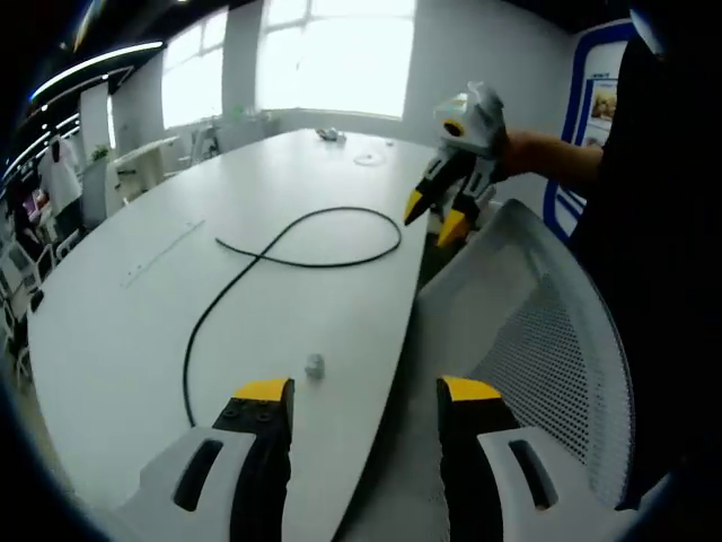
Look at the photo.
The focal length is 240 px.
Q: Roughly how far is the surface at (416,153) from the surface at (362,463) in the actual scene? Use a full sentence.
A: The 3D distance between the surface at (416,153) and the surface at (362,463) comes to 161.4 cm.
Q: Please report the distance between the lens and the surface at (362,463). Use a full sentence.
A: From the look of it, the surface at (362,463) is 20.8 cm from the camera.
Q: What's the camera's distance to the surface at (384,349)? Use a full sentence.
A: Measured from the camera, the surface at (384,349) is 33.4 cm away.
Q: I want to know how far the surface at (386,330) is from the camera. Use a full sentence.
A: From the lens, the surface at (386,330) is about 36.0 cm away.
